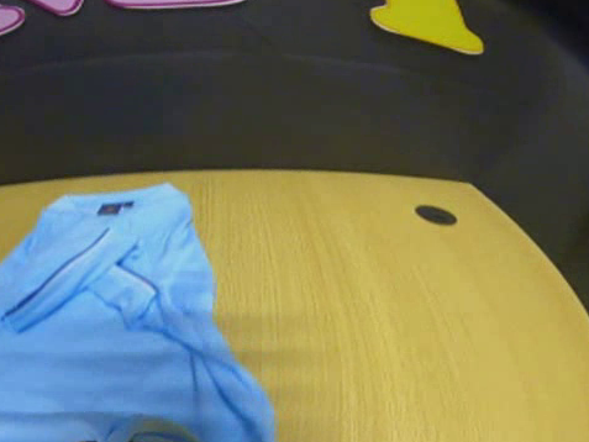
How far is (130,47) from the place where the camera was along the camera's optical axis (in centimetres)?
40.0

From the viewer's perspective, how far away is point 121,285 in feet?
1.002

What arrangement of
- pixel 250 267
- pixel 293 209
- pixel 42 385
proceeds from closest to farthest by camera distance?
pixel 42 385 < pixel 250 267 < pixel 293 209

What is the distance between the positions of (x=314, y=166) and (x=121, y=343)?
1.498 feet

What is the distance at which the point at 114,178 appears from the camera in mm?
552

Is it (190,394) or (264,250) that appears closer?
(190,394)

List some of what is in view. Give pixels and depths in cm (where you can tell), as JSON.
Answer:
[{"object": "table", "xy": [425, 357]}, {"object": "shirt", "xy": [104, 332], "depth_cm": 25.4}]

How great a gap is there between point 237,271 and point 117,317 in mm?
129

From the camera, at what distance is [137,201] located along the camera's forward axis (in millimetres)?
461

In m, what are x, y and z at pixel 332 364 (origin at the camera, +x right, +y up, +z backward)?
(0.038, -0.119, -0.273)

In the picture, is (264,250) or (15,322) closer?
(15,322)

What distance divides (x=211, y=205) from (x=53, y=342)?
0.966ft

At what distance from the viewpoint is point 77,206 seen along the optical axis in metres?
0.446

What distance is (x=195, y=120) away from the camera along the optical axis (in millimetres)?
518

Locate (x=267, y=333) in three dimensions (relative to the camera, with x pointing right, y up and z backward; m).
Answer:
(-0.020, -0.101, -0.290)

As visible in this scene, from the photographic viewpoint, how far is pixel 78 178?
547 mm

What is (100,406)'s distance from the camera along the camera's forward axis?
19.1cm

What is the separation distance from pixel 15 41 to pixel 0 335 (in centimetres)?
42.6
